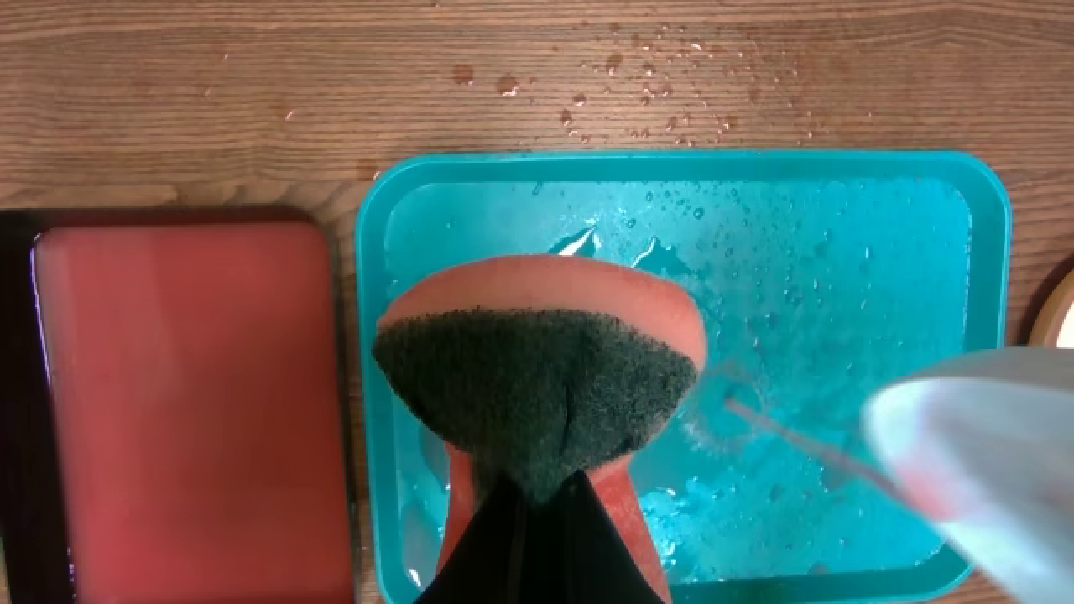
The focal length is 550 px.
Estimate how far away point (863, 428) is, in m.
0.37
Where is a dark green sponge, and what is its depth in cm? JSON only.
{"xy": [546, 388], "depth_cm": 8.3}
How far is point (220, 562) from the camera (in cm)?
34.1
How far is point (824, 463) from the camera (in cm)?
37.0
